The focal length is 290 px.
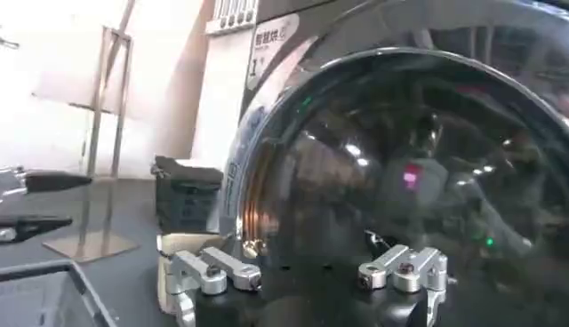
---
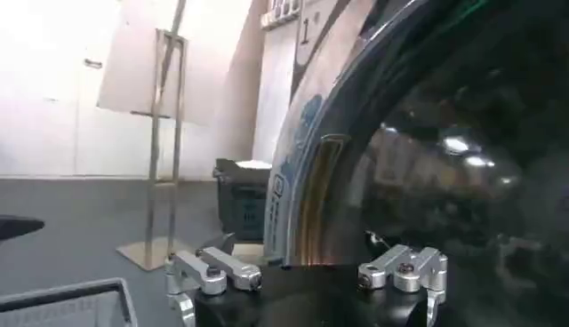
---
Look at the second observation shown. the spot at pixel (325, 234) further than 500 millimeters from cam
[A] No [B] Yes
A
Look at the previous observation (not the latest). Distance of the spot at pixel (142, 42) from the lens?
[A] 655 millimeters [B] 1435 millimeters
B
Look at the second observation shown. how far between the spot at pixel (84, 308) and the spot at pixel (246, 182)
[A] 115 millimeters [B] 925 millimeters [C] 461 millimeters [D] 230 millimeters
B
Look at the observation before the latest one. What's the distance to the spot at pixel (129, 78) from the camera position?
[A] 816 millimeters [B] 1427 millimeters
B
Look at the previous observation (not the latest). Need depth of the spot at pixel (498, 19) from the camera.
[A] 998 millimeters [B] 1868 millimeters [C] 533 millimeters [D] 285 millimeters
D
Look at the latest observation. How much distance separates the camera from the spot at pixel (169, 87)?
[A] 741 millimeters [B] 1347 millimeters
B
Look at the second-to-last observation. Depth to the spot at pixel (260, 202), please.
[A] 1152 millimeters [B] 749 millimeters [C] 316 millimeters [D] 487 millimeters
D
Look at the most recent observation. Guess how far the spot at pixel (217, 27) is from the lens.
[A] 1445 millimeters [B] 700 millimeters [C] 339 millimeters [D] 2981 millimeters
A
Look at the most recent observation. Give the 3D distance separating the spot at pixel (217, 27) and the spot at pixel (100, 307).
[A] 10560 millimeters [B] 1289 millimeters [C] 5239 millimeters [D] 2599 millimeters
B
